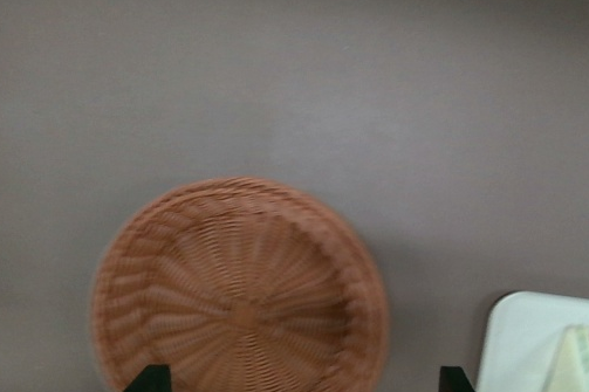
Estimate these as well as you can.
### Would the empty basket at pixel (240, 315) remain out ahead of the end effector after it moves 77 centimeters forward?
no

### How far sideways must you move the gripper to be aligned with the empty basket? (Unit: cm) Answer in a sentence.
The lateral move that lines the hand up with the empty basket is 9.6 centimeters left.

